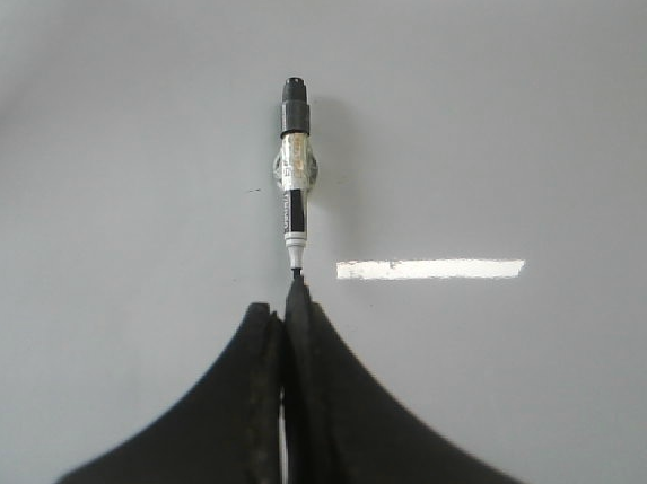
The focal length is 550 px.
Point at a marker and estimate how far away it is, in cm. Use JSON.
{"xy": [294, 167], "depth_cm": 35.2}
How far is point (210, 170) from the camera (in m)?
0.38
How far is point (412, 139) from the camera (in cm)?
38.3
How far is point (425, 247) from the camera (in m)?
0.37
